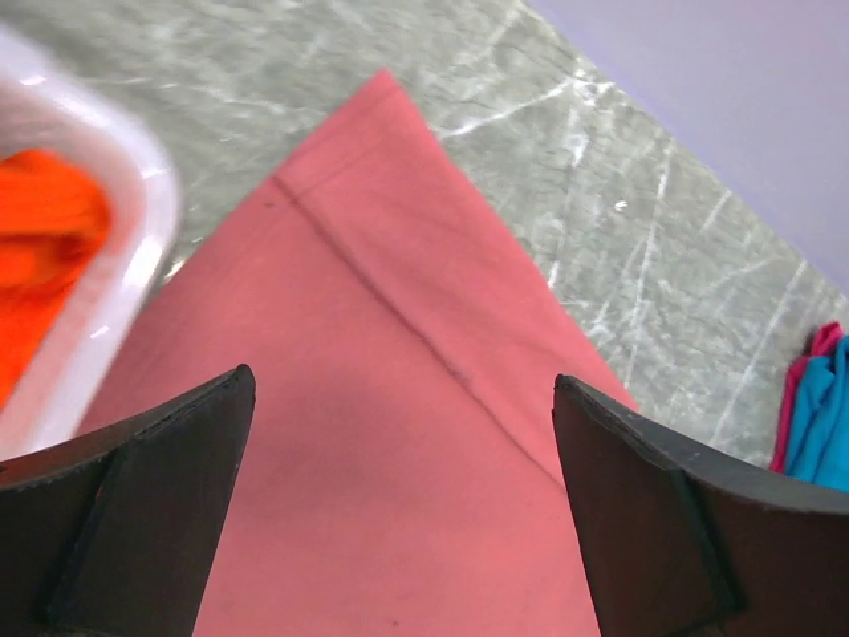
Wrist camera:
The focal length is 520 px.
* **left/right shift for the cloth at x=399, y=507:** Left 1.0 cm
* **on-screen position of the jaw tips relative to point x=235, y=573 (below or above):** Above
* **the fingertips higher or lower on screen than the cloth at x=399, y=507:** Higher
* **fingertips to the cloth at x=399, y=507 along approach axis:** 4.8 cm
